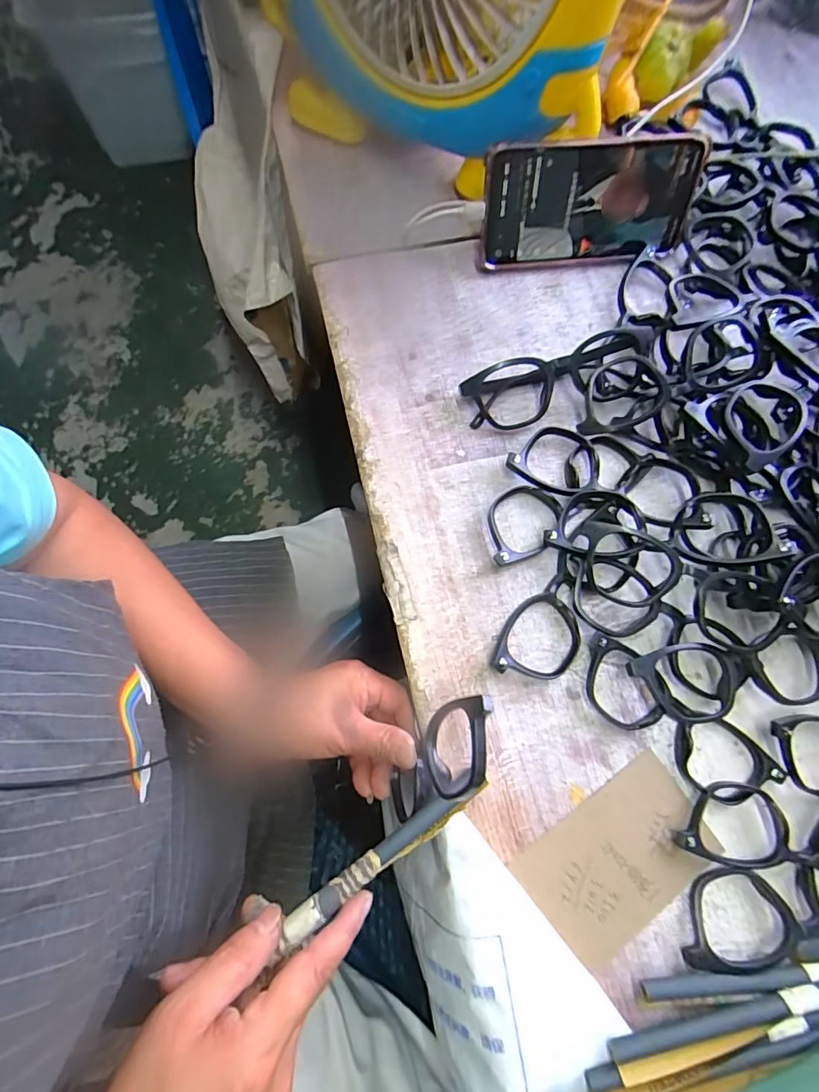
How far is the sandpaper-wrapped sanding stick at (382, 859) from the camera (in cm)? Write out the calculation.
Edge pixels: (269, 964), (478, 790)
Real size across the line of sight: about 15.1 cm
Apparent size = sqrt((478 - 269)^2 + (964 - 790)^2) = 272 px
Focal length: about 490 px
Depth = focal length * real size / apparent size = 490 * 15.1 / 272 = 27.2 cm
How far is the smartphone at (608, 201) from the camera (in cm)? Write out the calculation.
Edge pixels: (483, 200), (698, 185)
Real size across the line of sight: about 16.3 cm
Apparent size = sqrt((698 - 483)^2 + (200 - 185)^2) = 216 px
Depth = focal length * real size / apparent size = 490 * 16.3 / 216 = 37.0 cm
